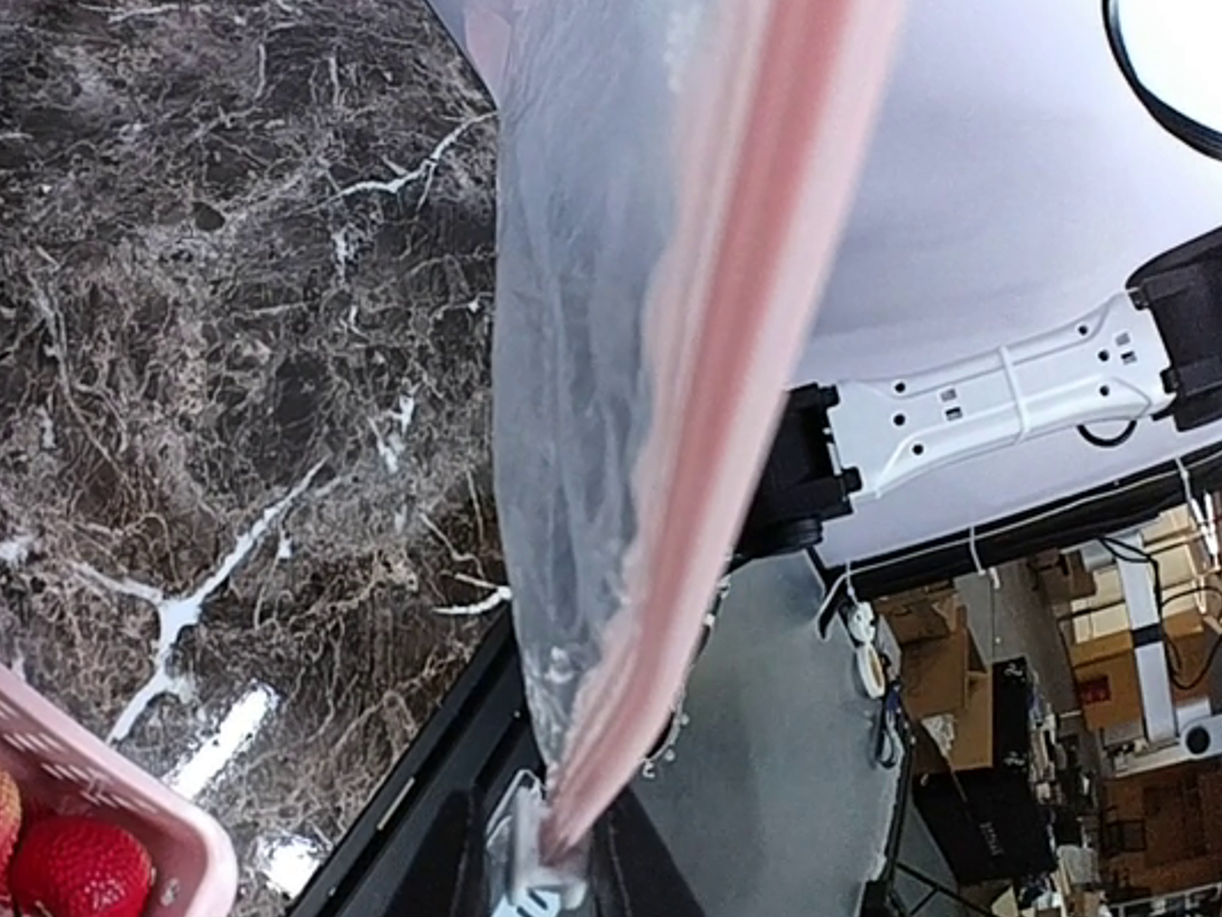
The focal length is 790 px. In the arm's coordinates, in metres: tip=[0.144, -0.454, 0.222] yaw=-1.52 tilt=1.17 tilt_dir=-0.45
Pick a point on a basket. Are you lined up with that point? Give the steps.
Basket: pixel (65, 766)
Spot straight below the gripper: (164, 792)
Offset right in the image ≈ -0.021 m
Offset up in the image ≈ 0.003 m
Image right, in the arm's axes = (cos(yaw), sin(yaw)) = (cos(-1.52), sin(-1.52)) = (0.051, -0.999)
Image up, in the arm's axes = (-sin(yaw), cos(yaw)) = (0.999, 0.051)
Move = offset right * image right + offset up * image up = -0.021 * (0.051, -0.999) + 0.003 * (0.999, 0.051) = (0.002, 0.021) m
New position = tip + move = (0.144, -0.454) + (0.002, 0.021) = (0.146, -0.433) m
Length of the move = sqrt(0.002^2 + 0.021^2) = 0.021 m
Lined up (within 0.02 m)? 0.021 >= 0.02, so no
